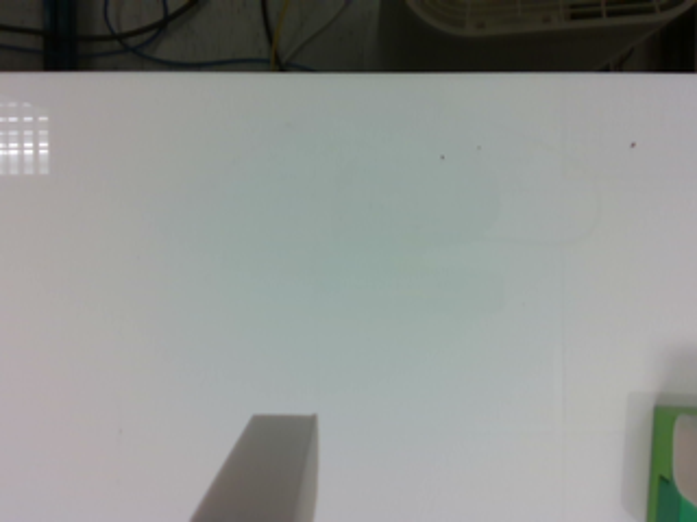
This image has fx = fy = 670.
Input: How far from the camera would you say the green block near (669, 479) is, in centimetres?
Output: It's 27.2 centimetres away.
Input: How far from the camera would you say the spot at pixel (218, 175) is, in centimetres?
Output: It's 28.4 centimetres away.
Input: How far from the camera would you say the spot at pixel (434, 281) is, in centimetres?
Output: It's 28.5 centimetres away.
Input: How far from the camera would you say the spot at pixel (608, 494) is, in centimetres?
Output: It's 28.7 centimetres away.
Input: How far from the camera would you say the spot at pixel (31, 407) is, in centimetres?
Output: It's 28.8 centimetres away.
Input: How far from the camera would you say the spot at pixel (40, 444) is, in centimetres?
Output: It's 28.9 centimetres away.
